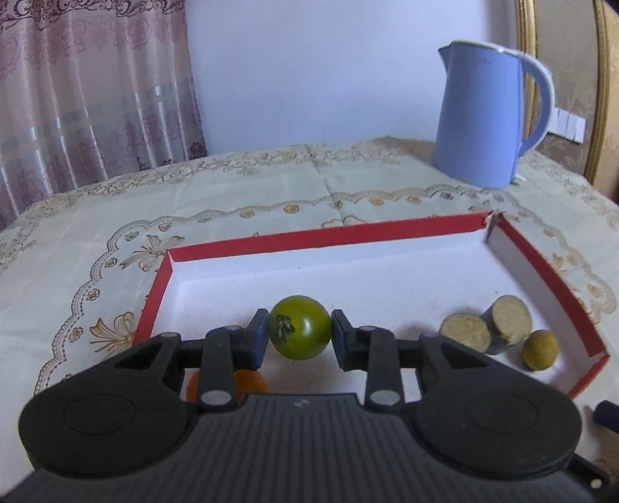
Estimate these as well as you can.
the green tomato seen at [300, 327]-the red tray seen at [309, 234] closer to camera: The green tomato.
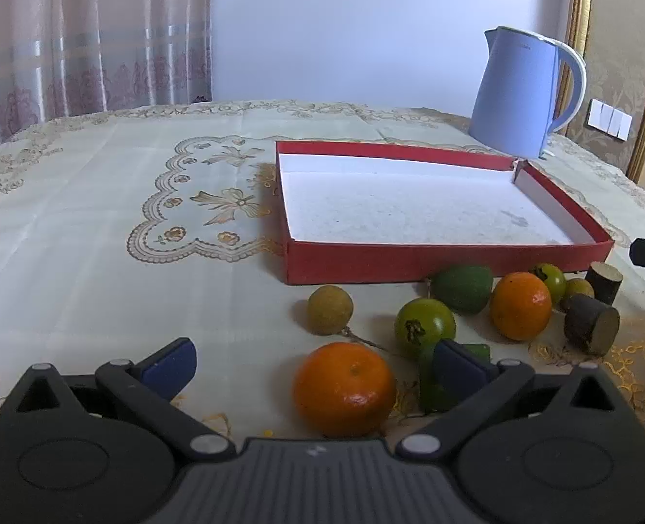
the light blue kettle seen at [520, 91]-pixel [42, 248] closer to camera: Pixel [42, 248].
